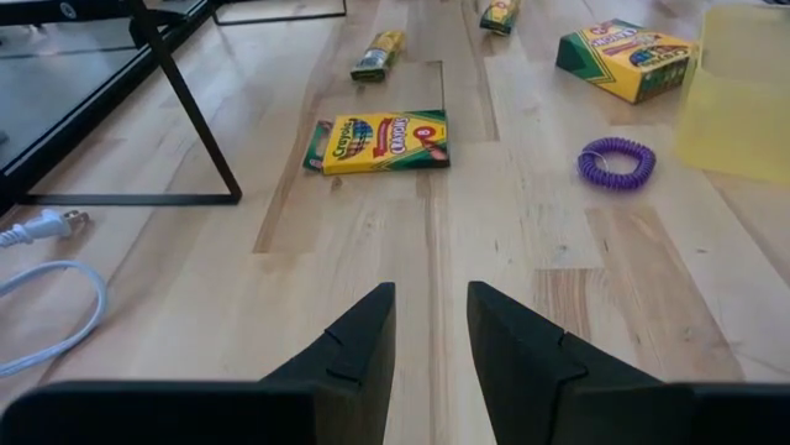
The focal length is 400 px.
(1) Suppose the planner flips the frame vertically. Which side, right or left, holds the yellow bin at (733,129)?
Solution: right
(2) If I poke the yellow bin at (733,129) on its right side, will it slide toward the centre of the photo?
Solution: yes
